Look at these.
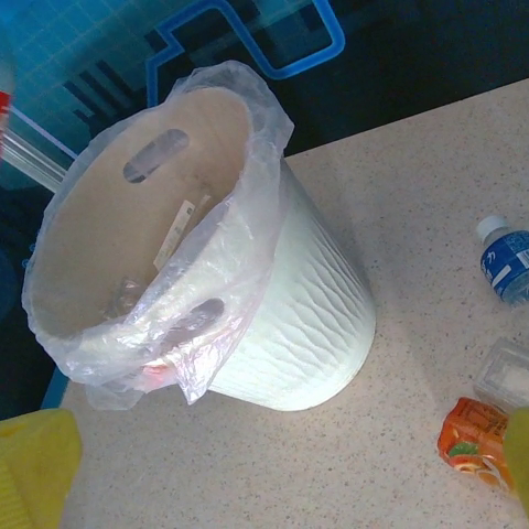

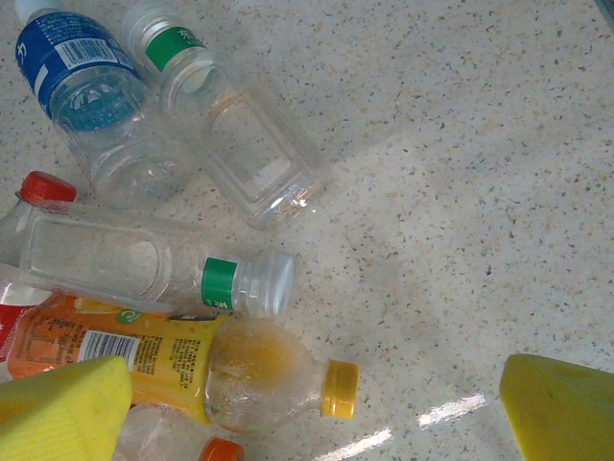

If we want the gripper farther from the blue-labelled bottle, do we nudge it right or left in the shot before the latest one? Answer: left
